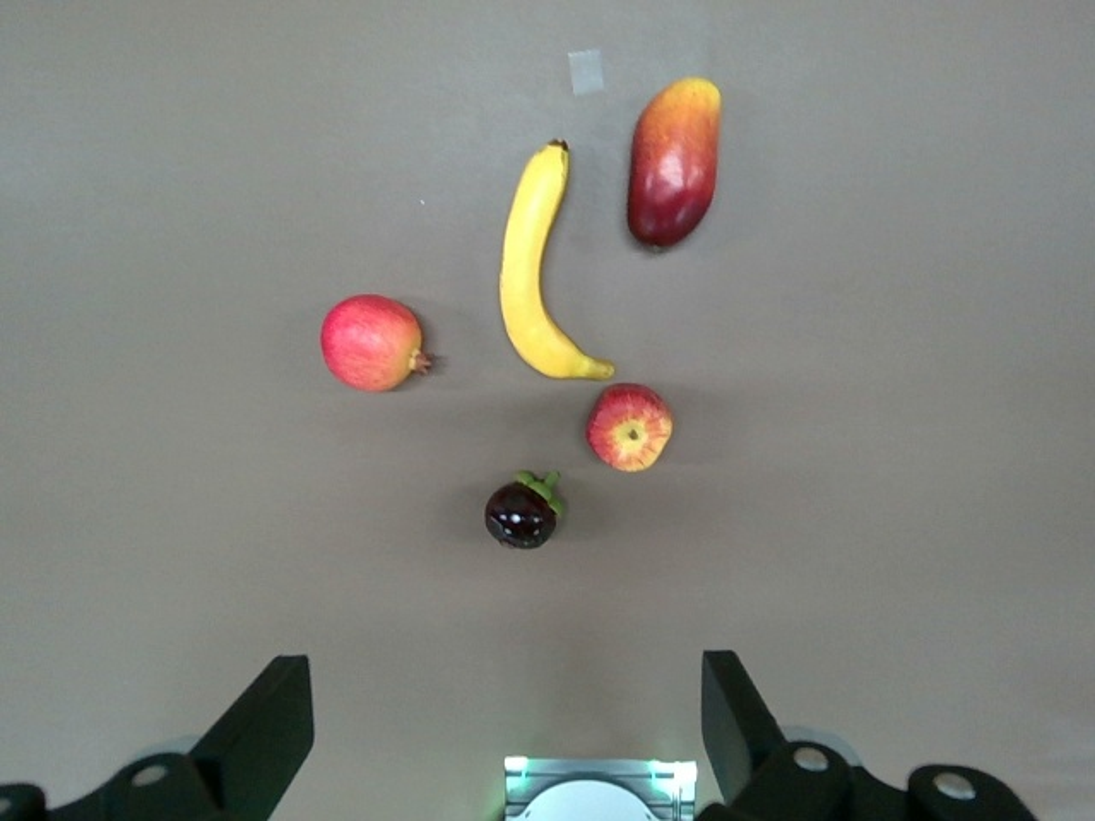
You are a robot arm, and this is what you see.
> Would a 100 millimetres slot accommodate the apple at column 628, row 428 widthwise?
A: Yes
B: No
A
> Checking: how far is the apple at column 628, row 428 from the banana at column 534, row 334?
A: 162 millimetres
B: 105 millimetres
B
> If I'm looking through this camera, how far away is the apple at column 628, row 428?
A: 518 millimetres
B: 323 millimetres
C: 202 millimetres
A
